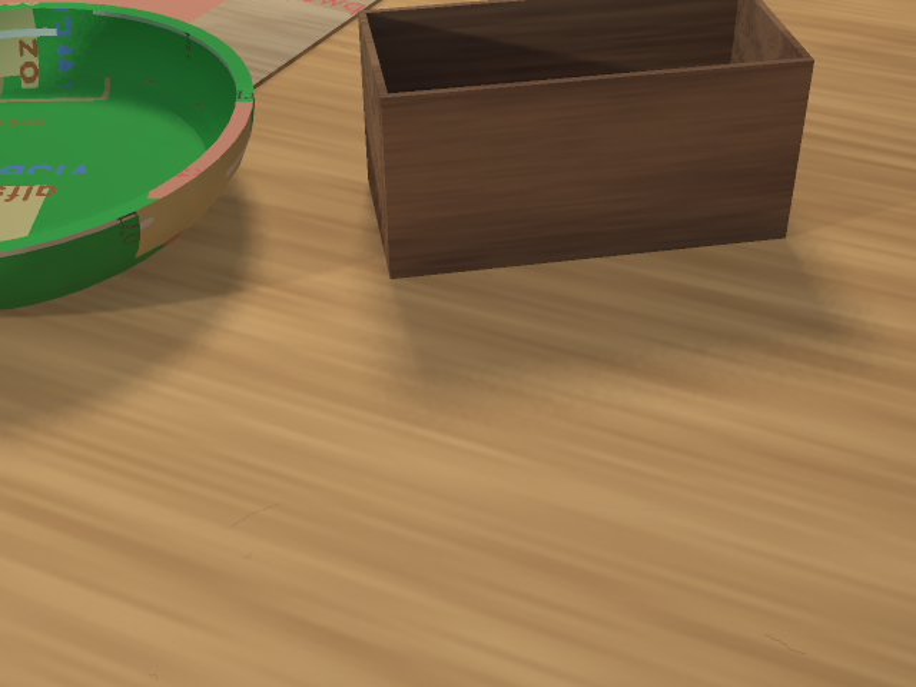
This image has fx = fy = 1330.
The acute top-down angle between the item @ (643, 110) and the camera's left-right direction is 9°.
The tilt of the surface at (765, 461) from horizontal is 0°.
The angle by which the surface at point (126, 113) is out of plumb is 90°.
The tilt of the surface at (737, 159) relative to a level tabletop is 90°.
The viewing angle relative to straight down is 53°.
